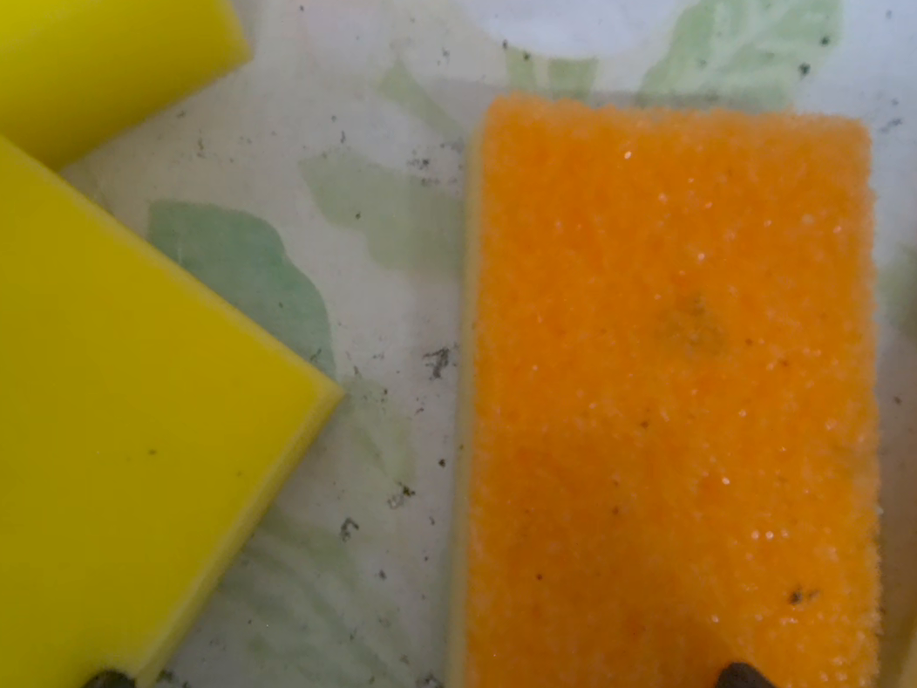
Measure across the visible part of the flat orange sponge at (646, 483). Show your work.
Real size ≈ 6.8 cm
Edge pixels: (463, 479), (876, 490)
Size in the image = √((876 − 463)² + (490 − 479)²) = 413 px
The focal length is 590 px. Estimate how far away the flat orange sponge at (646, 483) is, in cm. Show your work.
Distance = focal length × real size ÷ size in the image = 590 × 6.8 ÷ 413 = 9.7 cm
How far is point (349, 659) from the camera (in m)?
0.111
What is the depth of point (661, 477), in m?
0.094
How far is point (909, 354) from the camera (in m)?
0.120
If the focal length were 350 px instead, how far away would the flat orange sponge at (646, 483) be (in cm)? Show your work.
Distance = focal length × real size ÷ size in the image = 350 × 6.8 ÷ 413 = 5.8 cm
